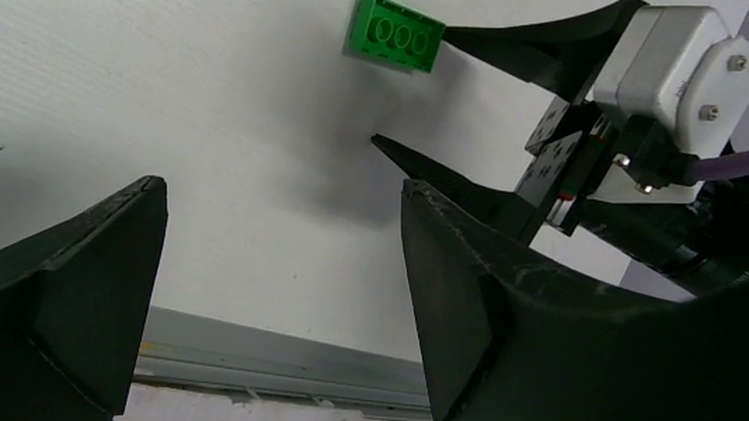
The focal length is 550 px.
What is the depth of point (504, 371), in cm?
7.4
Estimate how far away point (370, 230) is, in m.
0.361
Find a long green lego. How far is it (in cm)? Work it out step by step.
Position in the image: (390, 32)
Opposite edges: (387, 61), (405, 8)
Size in pixels = sqrt((405 - 387)**2 + (61 - 8)**2) = 56 px
Real size ~ 3.1 cm
Distance from the camera = focal length * real size / size in pixels = 550 * 3.1 / 56 = 30.4 cm
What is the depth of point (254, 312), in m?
0.318
